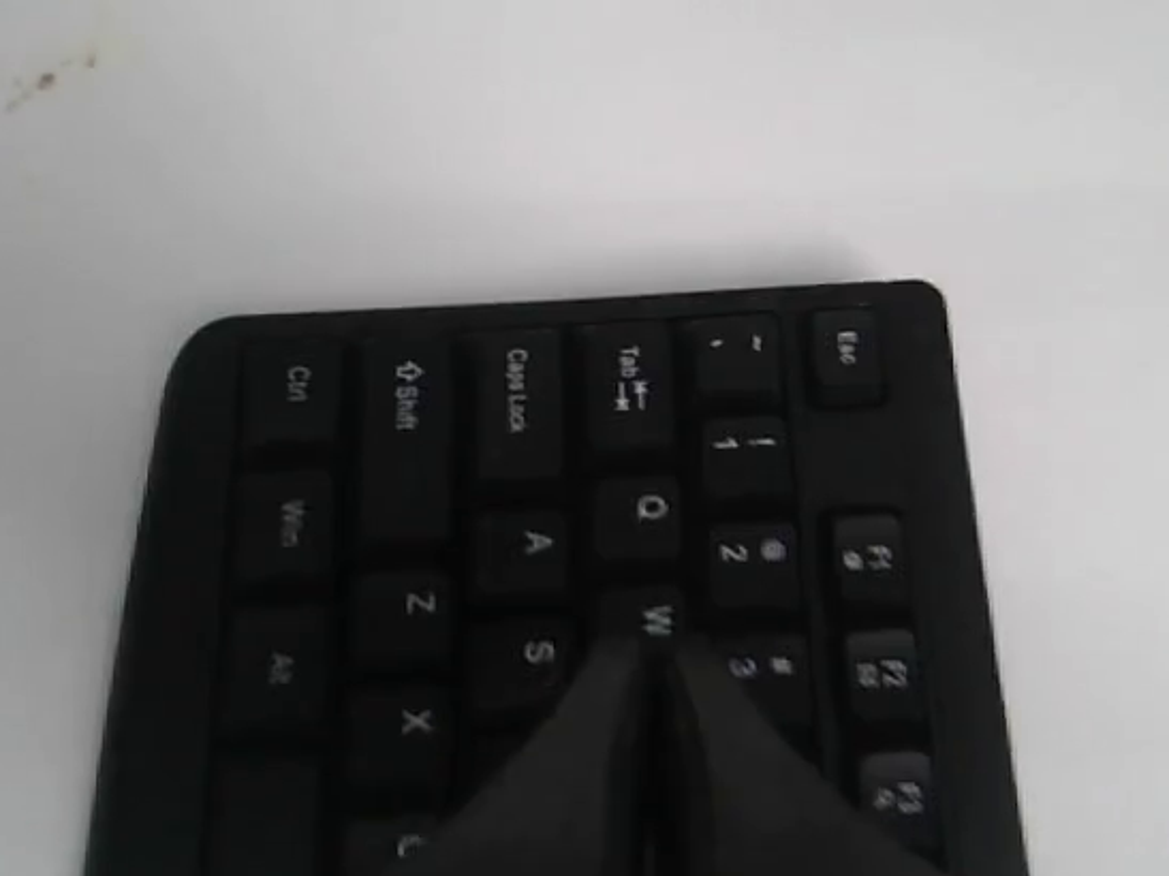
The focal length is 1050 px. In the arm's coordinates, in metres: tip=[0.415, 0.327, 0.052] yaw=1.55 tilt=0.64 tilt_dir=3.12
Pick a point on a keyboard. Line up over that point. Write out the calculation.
Keyboard: at (407, 507)
Where the gripper would land: (637, 770)
Error right in the image ≈ -0.039 m
Error up in the image ≈ 0.040 m
Image right, in the arm's axes = (cos(yaw), sin(yaw)) = (cos(1.55), sin(1.55)) = (0.021, 1.000)
Image up, in the arm's axes = (-sin(yaw), cos(yaw)) = (-1.000, 0.021)
Move = error right * image right + error up * image up = -0.039 * (0.021, 1.000) + 0.040 * (-1.000, 0.021) = (-0.041, -0.038) m
Goal = tip + move = (0.415, 0.327) + (-0.041, -0.038) = (0.374, 0.289) m
Length of the move = sqrt((-0.041)^2 + (-0.038)^2) = 0.056 m
Lined up before moving (within 0.02 m)? 0.056 >= 0.02, so no
